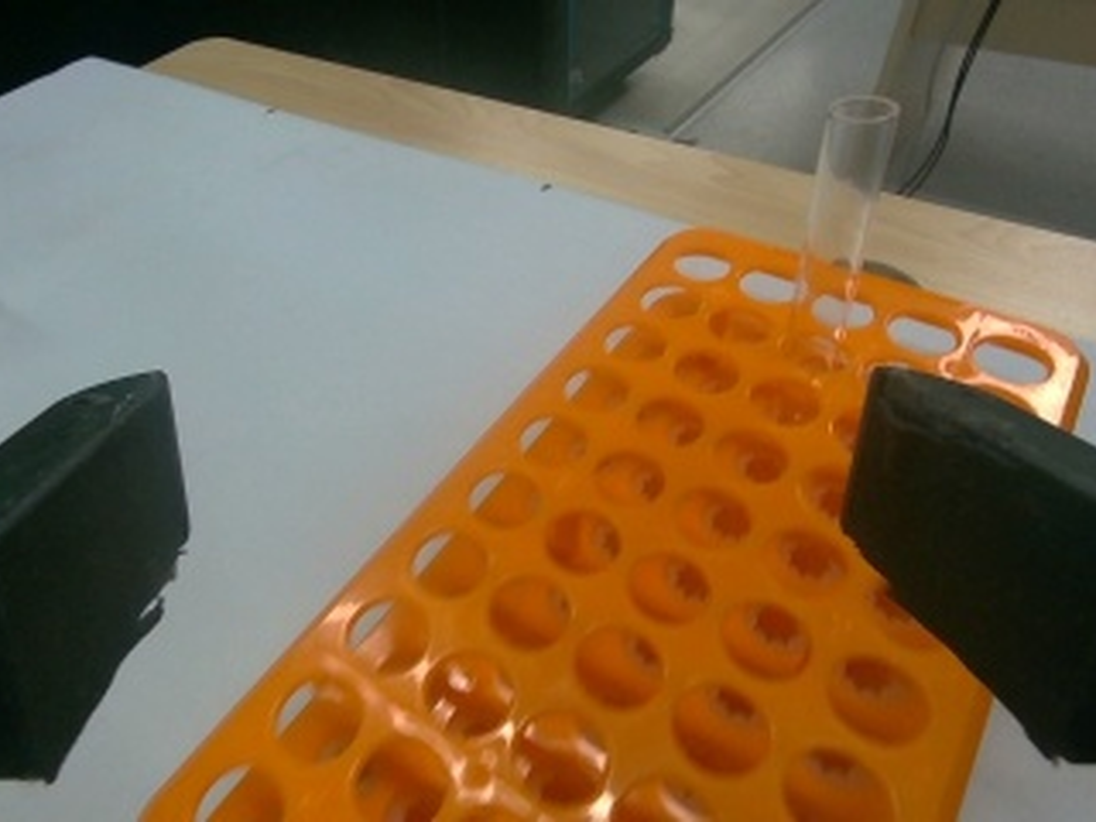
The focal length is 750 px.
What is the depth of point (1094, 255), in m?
0.33
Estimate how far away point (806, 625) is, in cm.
15.8
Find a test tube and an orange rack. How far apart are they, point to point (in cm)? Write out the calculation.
Test tube: pixel (864, 118), depth ≈ 16.5 cm
Orange rack: pixel (614, 645), depth ≈ 15.9 cm
Gap across the image ≈ 13.0 cm
Depth gap = 16.5 - 15.9 = 0.6 cm
Distance = √(gap across the image² + depth gap²) = √(13.0² + 0.6²) = 13.0 cm
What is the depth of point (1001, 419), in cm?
7.5
